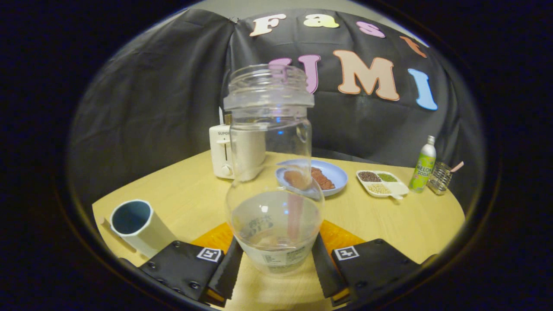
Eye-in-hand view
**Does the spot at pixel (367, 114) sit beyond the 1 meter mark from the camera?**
Nope.

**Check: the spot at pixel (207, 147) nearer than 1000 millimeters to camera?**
Yep.

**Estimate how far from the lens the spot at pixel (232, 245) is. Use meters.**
Depth: 0.083 meters.

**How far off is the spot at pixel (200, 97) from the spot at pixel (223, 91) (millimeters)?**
About 211 millimeters, straight-line.

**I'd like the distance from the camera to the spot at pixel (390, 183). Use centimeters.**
The depth is 30.9 centimeters.

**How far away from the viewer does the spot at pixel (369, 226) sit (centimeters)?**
Estimated at 19.5 centimeters.

